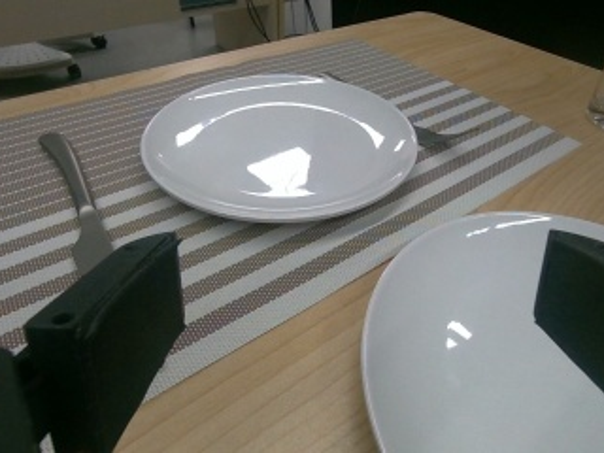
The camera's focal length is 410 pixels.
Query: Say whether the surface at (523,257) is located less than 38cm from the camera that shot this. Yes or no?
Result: Yes.
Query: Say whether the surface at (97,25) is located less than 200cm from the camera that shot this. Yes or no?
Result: Yes.
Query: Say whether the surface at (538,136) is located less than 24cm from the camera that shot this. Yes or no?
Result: No.
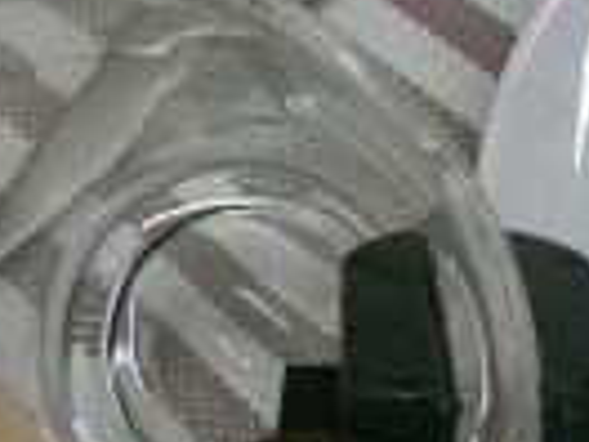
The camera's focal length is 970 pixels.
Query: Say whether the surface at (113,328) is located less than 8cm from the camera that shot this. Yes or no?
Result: No.
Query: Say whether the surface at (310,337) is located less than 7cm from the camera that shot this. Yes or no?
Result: No.
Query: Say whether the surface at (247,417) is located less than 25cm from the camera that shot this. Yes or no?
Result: Yes.
